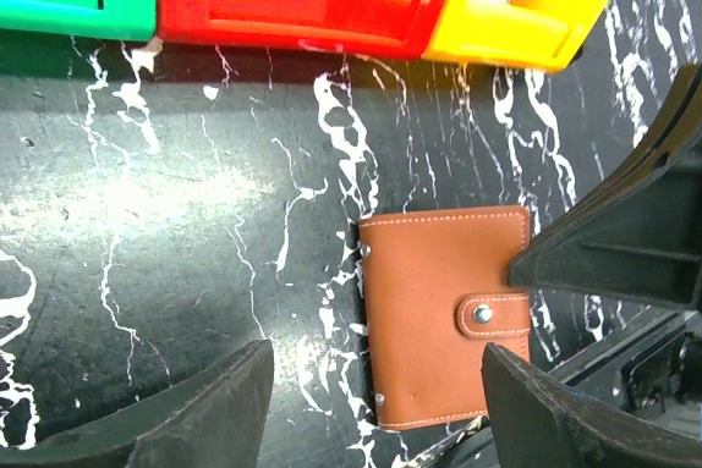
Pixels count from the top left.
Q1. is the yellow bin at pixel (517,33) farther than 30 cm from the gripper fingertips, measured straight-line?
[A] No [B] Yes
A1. [A] No

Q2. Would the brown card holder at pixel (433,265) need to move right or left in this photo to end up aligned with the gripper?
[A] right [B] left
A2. [B] left

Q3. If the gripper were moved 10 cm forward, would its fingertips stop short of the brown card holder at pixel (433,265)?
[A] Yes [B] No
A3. [B] No

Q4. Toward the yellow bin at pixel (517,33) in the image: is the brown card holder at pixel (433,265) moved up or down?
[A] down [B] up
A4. [B] up

